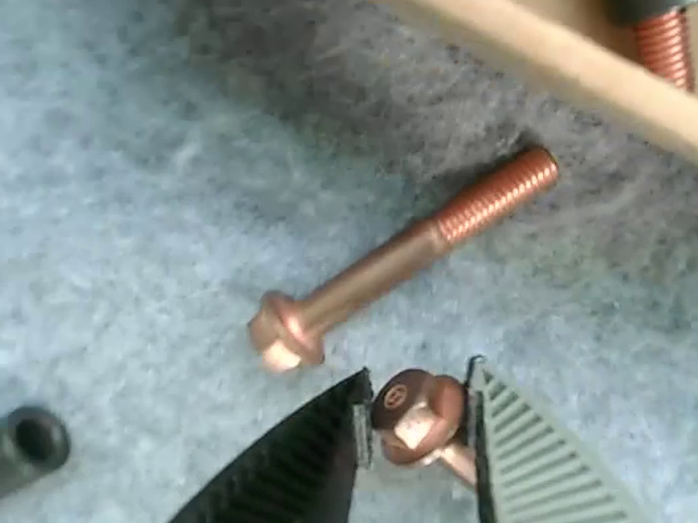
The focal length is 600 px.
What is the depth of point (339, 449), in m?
0.108
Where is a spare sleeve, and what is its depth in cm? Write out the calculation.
Pixel: (20, 446)
Endpoints: (1, 417), (34, 479)
Span in pixels = sqrt((34 - 1)**2 + (479 - 417)**2) = 70 px
Physical span ~ 1.6 cm
Distance = focal length * physical span / span in pixels = 600 * 1.6 / 70 = 13.7 cm
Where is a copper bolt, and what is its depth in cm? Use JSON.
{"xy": [413, 419], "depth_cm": 11.1}
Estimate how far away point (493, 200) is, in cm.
12.4
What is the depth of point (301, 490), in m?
0.096
